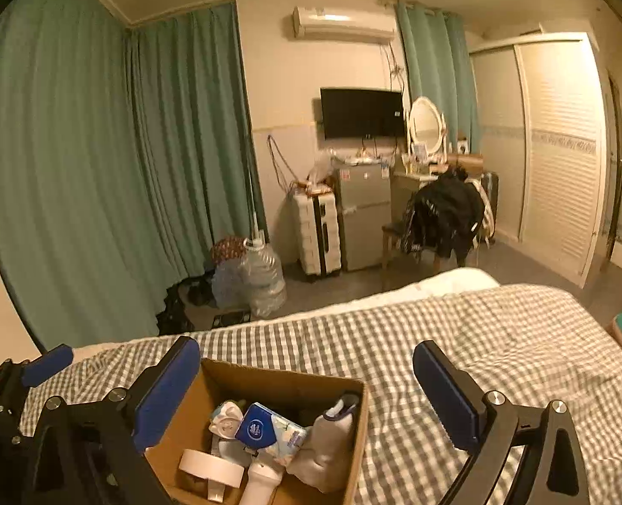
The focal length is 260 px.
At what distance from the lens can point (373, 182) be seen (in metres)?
1.787

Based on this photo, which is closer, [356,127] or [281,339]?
[281,339]

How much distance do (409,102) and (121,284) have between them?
2535mm

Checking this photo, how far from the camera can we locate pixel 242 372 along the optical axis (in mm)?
279

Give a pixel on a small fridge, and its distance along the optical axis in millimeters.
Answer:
[363, 217], 1846 millimeters

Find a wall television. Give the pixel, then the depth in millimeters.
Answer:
[361, 112], 1889 millimeters

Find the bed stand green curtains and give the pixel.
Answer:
[93,170]

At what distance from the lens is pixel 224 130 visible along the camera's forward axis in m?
1.844

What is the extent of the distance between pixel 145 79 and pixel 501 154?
3.175 m

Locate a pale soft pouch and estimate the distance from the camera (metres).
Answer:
(329,448), 0.218 metres

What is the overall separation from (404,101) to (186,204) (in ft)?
6.655

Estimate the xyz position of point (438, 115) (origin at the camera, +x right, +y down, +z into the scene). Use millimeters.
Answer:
(1125, -1230, 1930)

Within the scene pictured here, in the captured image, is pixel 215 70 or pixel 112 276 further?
pixel 215 70

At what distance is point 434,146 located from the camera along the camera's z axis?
2.040m

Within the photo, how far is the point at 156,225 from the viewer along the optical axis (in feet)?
6.087

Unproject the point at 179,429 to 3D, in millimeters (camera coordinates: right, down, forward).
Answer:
(-151, 202, 226)

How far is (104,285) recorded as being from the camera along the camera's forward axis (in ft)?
3.323

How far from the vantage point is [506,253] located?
1.905 m

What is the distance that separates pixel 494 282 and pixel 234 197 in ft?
6.283

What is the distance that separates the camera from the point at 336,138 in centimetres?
196.8

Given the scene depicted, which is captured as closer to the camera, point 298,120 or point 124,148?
point 124,148

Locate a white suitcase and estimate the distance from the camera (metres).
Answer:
(318,234), 1.792 metres

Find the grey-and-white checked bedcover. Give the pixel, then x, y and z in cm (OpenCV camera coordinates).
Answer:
(500, 345), at (34.7, 16.5, 36.9)
